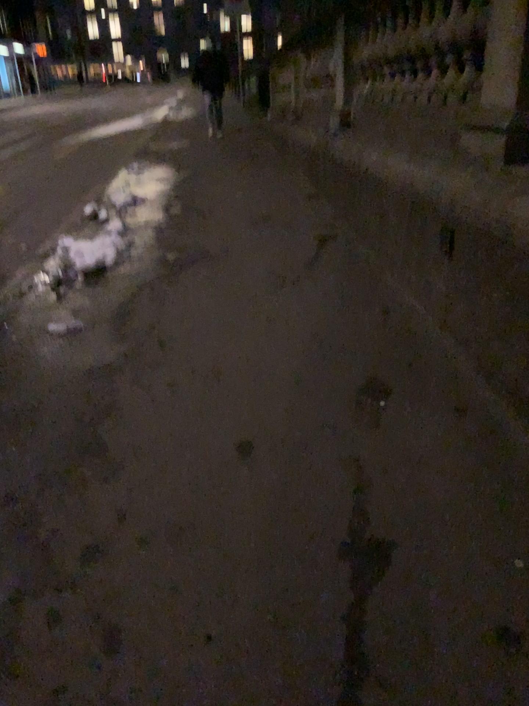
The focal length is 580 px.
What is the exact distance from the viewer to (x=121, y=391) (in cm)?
257

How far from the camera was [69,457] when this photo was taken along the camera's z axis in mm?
2178

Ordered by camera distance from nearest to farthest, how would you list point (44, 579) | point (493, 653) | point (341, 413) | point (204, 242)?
point (493, 653) < point (44, 579) < point (341, 413) < point (204, 242)

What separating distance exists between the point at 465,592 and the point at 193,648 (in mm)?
704

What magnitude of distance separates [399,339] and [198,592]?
163cm

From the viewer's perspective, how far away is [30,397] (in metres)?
2.60

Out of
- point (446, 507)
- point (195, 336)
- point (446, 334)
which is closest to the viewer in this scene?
point (446, 507)

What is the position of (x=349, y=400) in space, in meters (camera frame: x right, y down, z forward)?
(0.35, 0.22, 2.39)

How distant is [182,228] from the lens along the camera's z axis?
4578 mm

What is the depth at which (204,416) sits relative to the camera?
2.35 m

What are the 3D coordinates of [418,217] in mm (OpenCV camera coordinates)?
(774, -633, 2908)

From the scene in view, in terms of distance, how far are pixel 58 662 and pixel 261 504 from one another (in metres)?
0.71

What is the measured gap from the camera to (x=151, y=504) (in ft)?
6.26

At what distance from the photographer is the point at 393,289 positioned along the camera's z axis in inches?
128

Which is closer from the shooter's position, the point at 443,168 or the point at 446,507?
the point at 446,507

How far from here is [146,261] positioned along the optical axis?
12.9 feet

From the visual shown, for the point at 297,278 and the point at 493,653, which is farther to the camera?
the point at 297,278

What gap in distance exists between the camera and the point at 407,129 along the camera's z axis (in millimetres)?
3537

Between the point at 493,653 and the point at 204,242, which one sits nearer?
the point at 493,653

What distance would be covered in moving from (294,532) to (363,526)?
205 mm

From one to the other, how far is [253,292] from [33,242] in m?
2.05

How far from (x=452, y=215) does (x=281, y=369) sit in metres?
0.99

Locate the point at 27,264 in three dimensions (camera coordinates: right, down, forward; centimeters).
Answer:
(-164, -56, 406)
